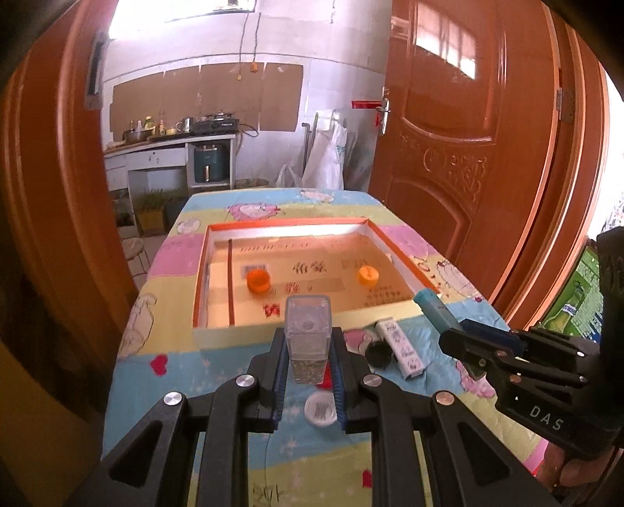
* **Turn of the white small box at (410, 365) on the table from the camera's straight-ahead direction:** 21 deg
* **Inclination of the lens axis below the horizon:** 31 deg
